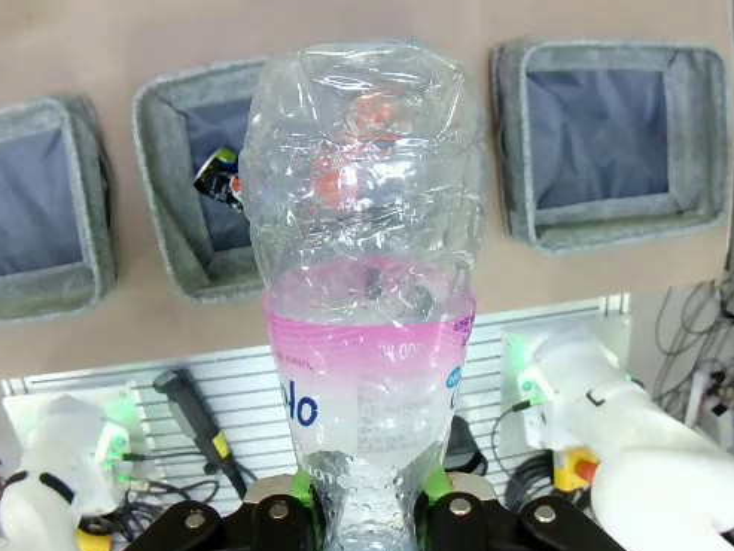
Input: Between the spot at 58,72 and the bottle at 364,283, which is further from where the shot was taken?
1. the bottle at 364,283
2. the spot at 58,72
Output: 2
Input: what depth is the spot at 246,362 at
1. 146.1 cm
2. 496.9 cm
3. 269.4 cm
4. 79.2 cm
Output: 4
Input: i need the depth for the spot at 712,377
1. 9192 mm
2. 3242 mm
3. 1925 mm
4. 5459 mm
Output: 3
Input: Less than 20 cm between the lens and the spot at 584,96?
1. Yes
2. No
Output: 2
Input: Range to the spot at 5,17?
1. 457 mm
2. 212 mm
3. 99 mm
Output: 1
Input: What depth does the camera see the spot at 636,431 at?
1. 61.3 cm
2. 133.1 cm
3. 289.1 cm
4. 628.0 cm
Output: 1
